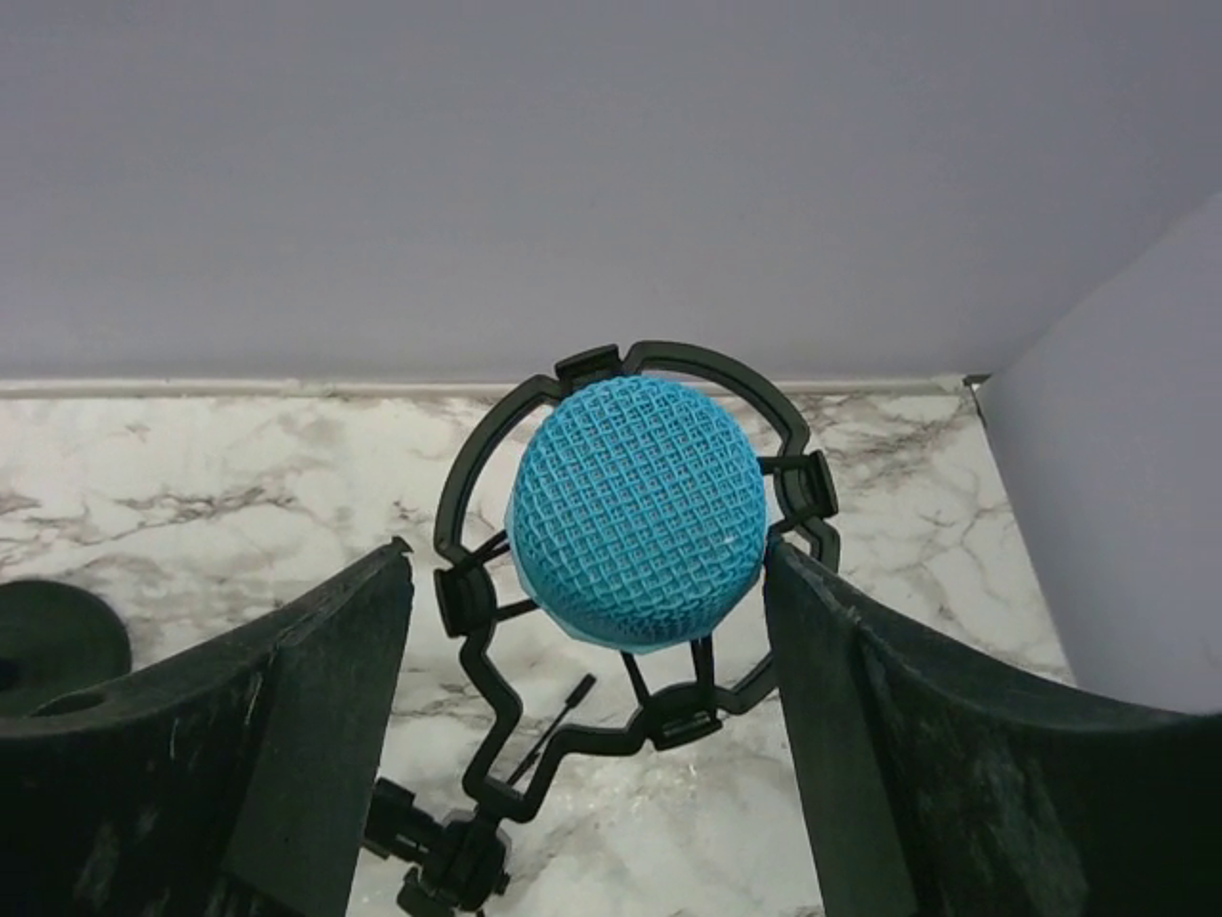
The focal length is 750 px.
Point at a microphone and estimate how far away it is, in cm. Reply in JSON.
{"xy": [638, 505], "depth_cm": 11.4}
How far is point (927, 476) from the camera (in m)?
0.579
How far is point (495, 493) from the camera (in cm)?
50.2
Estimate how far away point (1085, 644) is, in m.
0.548
